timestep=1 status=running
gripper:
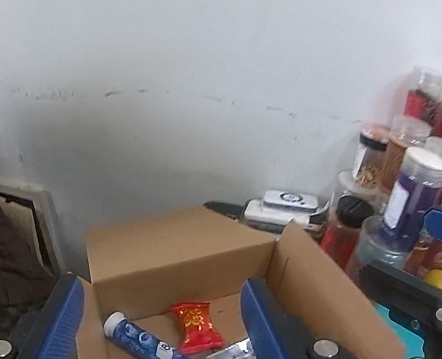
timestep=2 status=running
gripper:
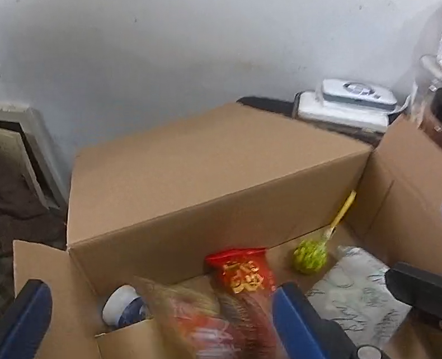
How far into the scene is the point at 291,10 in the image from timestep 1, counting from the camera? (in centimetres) 47.9 centimeters.
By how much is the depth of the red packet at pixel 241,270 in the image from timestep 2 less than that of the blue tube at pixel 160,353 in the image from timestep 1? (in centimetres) 8.9 centimeters.
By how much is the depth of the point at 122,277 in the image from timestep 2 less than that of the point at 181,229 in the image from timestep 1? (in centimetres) 28.9 centimeters.
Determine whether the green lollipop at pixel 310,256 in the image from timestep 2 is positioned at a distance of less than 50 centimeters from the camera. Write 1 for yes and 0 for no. 1
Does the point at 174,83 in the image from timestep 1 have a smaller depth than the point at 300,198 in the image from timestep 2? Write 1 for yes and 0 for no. 0
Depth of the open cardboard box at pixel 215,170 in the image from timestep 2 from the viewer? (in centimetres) 24.9 centimeters.
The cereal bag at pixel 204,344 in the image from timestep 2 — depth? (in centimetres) 16.4 centimeters.
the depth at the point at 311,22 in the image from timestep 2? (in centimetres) 39.1 centimeters.
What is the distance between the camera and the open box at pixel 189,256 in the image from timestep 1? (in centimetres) 39.0 centimeters.
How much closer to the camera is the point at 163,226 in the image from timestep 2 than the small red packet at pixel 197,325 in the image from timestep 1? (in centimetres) 16.2 centimeters.
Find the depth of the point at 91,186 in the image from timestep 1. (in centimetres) 74.8 centimeters.
